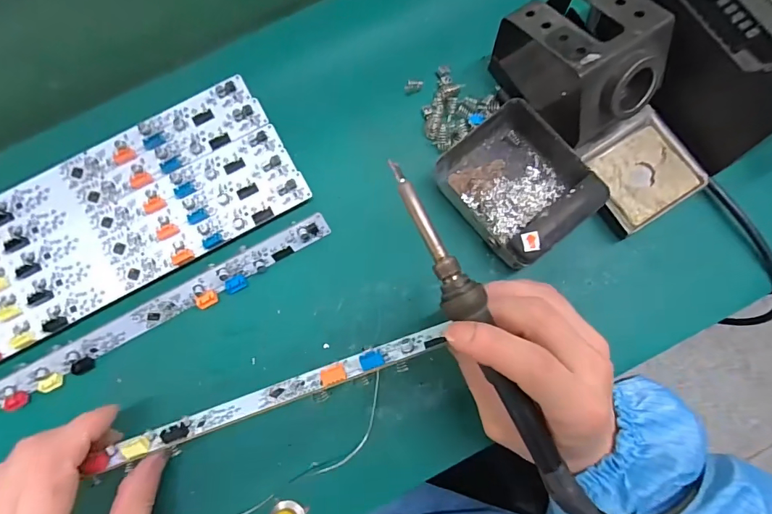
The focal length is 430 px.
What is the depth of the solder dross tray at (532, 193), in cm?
29.3
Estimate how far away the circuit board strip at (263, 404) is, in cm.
24.5
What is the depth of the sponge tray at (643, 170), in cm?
30.0
